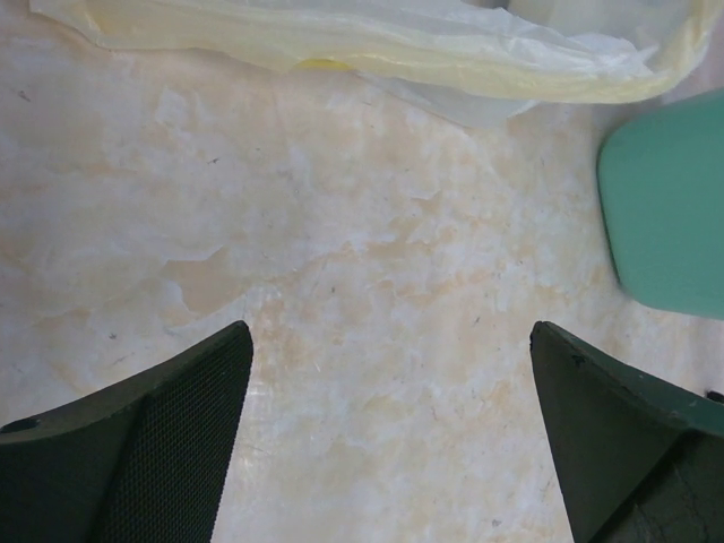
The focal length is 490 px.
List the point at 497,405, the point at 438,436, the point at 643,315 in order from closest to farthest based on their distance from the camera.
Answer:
1. the point at 438,436
2. the point at 497,405
3. the point at 643,315

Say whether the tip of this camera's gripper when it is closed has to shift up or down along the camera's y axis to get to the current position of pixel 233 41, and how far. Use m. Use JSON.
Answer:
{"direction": "up", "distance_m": 0.112}

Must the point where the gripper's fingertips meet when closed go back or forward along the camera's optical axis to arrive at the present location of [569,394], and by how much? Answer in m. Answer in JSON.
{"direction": "back", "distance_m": 0.035}

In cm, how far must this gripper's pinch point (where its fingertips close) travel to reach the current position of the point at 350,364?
13.8

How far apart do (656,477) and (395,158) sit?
24.6cm

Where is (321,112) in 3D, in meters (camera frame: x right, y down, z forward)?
(-0.021, -0.086, 0.267)

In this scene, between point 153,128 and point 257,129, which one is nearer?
point 153,128

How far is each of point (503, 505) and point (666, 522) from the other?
33.0cm

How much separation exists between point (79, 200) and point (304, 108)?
0.12 metres

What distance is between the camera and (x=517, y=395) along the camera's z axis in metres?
0.37

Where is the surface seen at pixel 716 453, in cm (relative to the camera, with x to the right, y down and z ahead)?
(4.7, 2.4, 6.1)

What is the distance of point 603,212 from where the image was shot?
438mm

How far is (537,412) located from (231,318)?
269mm

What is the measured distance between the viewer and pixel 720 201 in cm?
34.7

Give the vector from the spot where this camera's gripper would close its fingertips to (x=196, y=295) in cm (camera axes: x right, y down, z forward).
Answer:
(-8.6, -0.8, 8.2)

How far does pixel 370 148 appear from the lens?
0.29 m

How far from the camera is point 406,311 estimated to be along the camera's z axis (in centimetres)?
30.5

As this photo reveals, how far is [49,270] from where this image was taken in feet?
0.65

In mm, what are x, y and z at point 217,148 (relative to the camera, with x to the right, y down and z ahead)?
(-68, -58, 235)

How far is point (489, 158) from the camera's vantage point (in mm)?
346

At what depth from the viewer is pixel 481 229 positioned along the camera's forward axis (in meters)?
0.34

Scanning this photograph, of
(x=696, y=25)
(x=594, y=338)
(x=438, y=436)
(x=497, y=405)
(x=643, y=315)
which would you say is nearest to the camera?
(x=696, y=25)

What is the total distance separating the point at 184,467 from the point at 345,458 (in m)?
0.19

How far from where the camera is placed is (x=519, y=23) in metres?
0.20

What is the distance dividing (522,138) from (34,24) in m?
0.30

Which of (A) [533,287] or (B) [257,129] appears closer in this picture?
(B) [257,129]

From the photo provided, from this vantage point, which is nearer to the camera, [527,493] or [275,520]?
[275,520]
